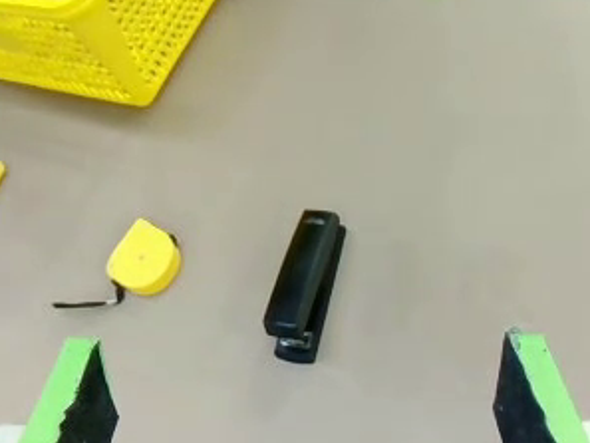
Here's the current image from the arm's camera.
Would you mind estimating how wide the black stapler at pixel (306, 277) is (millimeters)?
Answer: Just about 41 millimeters.
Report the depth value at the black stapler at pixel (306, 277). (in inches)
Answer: I'd estimate 21.0 inches.
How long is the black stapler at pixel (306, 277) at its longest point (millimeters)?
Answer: Probably 120 millimeters.
